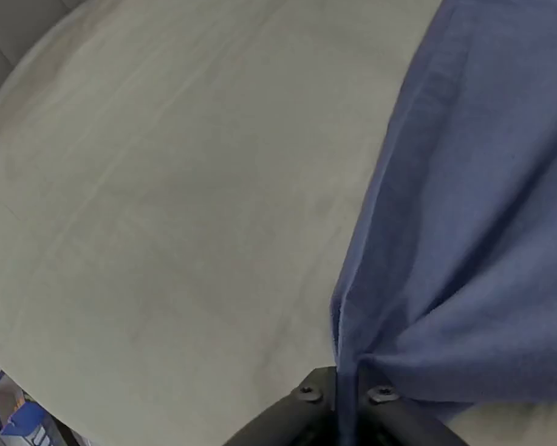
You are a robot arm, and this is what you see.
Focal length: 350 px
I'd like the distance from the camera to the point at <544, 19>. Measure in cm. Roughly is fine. It's 18 centimeters away.
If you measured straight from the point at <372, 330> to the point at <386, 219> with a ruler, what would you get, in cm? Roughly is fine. Estimated: 5 centimeters.
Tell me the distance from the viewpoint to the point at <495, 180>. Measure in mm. Around 136 millimeters.
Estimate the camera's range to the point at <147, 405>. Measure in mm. The depth is 140 millimeters.
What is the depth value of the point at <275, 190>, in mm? 175 millimeters, roughly.
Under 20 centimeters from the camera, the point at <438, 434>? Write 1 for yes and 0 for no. 1
